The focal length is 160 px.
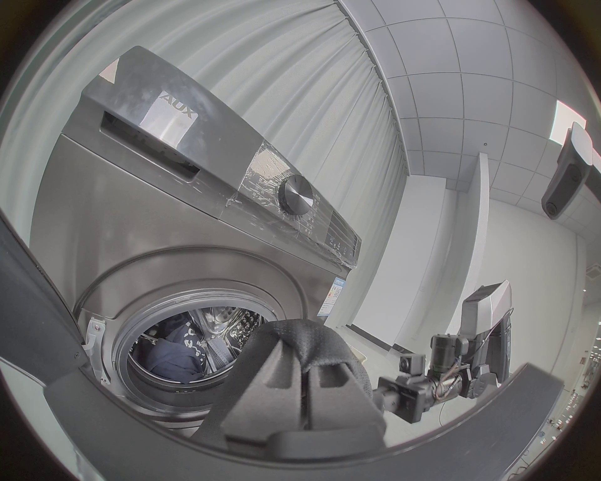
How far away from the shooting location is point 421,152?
199.6 cm

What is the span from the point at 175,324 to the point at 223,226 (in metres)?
0.529

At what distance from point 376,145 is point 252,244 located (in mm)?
1852

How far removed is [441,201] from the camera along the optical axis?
82.21 inches

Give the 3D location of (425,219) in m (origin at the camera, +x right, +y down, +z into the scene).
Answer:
(1.980, -0.311, 2.161)

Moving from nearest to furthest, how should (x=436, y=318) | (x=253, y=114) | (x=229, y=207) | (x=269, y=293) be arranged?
(x=229, y=207)
(x=269, y=293)
(x=253, y=114)
(x=436, y=318)

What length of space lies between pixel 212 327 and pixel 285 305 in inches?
16.49

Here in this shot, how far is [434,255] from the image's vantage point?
2.037m

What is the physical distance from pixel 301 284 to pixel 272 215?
0.519 feet

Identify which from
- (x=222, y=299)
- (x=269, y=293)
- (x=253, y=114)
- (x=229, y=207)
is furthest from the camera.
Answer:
(x=253, y=114)

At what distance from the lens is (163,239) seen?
0.463 feet

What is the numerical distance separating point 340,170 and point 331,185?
0.165m

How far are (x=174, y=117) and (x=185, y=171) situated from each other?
57 millimetres

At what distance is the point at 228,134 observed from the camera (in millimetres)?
155

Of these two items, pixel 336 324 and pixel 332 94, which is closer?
pixel 332 94

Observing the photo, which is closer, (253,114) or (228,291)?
(228,291)

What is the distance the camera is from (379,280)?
7.476 feet

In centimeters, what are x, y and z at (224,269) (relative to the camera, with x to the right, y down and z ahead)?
(-10.5, 4.1, 20.8)

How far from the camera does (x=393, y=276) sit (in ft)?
7.165

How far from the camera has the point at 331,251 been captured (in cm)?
33.3

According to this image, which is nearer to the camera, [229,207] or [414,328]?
[229,207]

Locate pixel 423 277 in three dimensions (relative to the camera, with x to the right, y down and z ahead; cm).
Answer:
(184.4, 56.9, 202.8)

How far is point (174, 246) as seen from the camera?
152mm
